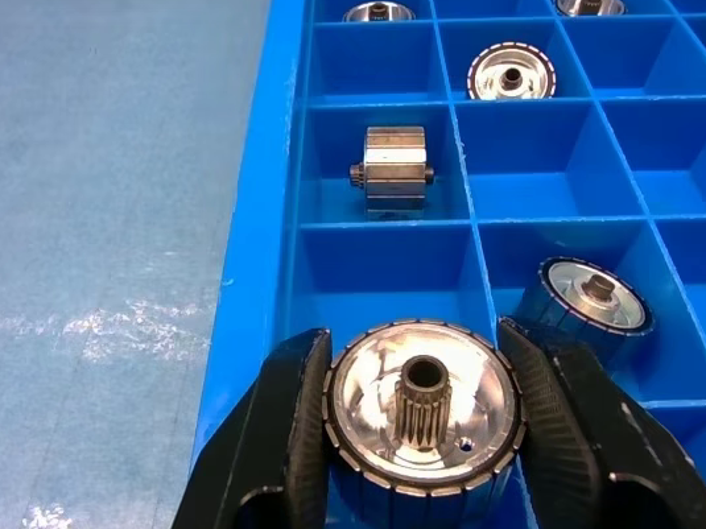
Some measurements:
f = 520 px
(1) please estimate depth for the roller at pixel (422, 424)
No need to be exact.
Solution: Looks like 0.09 m.
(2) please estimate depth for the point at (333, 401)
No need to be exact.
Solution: Looks like 0.09 m.
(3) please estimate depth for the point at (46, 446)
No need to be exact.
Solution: Looks like 0.17 m.
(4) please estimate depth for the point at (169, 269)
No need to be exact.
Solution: Looks like 0.21 m.
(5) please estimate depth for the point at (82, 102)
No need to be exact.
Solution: Looks like 0.29 m.
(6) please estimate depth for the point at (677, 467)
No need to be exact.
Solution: Looks like 0.06 m.
